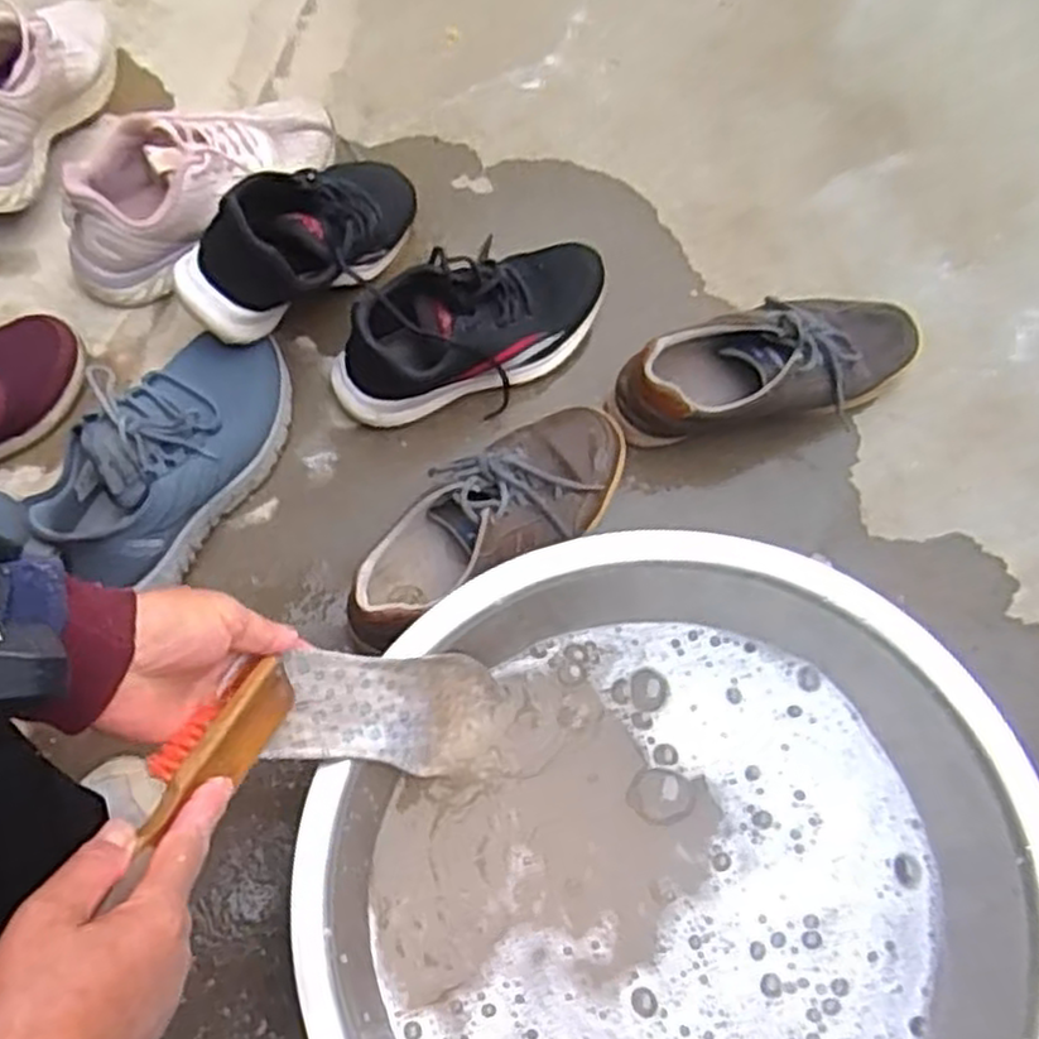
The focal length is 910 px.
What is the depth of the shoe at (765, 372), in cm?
75.1
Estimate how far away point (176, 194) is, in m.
0.720
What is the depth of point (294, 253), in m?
0.690
